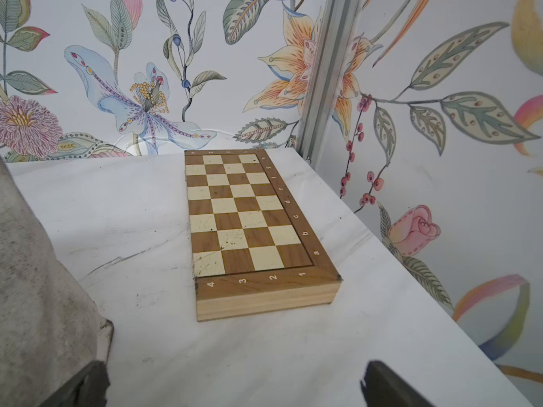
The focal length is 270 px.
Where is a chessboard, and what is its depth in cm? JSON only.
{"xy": [262, 265], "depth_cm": 22.8}
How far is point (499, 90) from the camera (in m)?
0.243
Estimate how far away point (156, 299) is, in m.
0.232
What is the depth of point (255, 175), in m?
0.341
